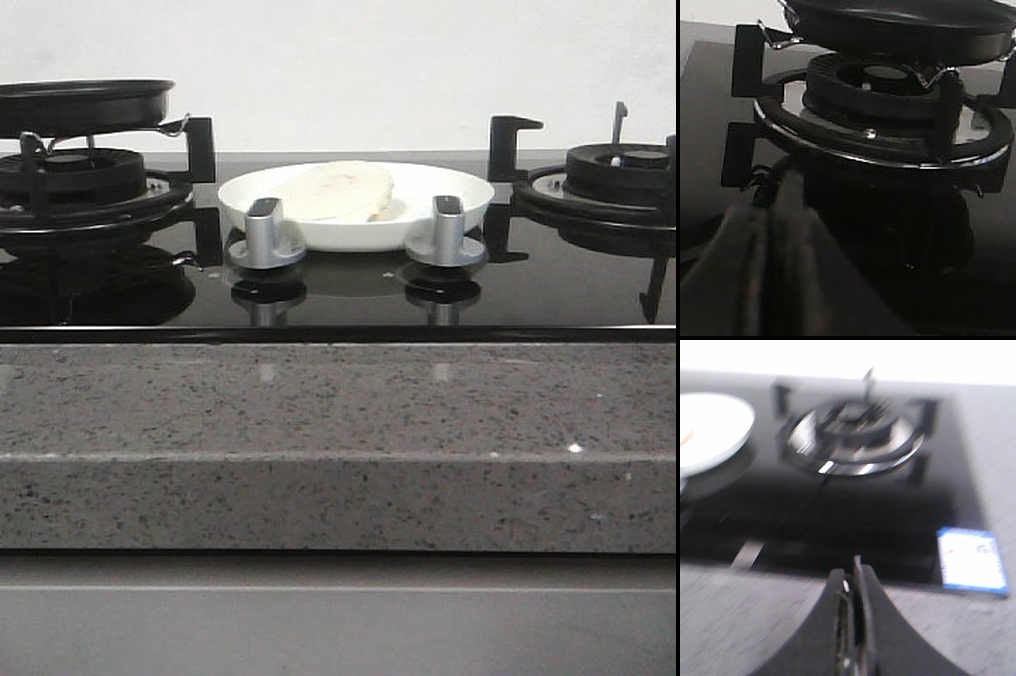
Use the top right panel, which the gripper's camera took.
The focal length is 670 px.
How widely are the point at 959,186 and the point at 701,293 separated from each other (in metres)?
0.32

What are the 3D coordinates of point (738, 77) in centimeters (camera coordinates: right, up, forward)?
(-7.2, 5.9, 43.4)

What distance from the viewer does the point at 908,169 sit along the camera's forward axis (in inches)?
15.71

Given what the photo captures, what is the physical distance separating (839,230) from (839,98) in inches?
4.91

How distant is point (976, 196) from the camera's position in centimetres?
38.6

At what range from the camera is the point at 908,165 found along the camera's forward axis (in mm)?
400

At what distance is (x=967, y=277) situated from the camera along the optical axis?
30.7cm

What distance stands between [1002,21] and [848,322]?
1.301 feet

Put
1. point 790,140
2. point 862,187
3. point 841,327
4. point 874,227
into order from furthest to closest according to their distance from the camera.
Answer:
point 790,140 → point 862,187 → point 874,227 → point 841,327

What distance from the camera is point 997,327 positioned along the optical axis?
0.28 metres

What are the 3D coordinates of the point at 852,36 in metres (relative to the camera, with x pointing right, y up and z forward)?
(0.003, 0.074, 0.375)

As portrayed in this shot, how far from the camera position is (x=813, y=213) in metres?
0.12

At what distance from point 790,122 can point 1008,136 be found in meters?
0.15

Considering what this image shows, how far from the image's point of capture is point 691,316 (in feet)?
0.27

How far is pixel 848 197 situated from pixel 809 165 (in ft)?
0.14

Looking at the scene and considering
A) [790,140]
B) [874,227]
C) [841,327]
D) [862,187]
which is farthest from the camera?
[790,140]

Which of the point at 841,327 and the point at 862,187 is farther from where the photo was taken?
the point at 862,187

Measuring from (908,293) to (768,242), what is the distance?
0.18 meters

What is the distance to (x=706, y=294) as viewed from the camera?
90 millimetres

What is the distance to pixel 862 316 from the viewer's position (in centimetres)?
8.7

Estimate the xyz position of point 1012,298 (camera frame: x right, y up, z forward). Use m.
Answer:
(0.068, -0.054, 0.298)

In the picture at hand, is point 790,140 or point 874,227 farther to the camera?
point 790,140
